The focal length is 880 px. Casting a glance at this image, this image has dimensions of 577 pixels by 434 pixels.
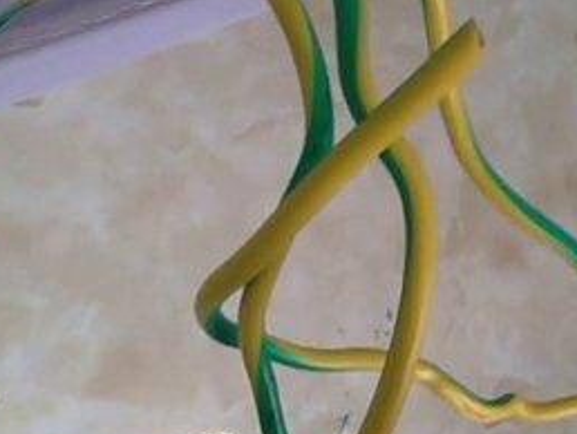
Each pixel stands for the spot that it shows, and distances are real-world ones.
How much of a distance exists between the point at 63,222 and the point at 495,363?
0.243 meters

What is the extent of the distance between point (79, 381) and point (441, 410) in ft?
0.625

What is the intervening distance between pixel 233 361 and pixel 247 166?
0.079 meters

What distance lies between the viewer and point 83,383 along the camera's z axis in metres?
0.320

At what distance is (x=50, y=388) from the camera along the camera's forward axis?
1.026 ft

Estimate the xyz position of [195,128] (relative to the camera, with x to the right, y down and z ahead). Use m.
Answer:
(-0.035, -0.034, 0.346)

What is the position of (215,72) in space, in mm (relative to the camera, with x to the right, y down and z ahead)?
(-28, -56, 352)

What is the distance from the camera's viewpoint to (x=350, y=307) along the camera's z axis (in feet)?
1.291

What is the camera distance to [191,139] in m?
0.346

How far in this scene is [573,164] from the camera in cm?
49.1

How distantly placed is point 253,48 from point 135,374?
13.8 centimetres

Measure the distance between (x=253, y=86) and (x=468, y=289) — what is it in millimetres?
158

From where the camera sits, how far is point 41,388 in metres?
0.311

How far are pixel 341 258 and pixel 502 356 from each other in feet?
0.404

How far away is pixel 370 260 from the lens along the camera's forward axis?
1.312 ft

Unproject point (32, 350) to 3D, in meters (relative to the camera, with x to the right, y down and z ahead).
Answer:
(-0.088, 0.046, 0.309)

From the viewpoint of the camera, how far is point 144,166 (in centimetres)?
33.4

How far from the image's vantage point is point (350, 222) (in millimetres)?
393
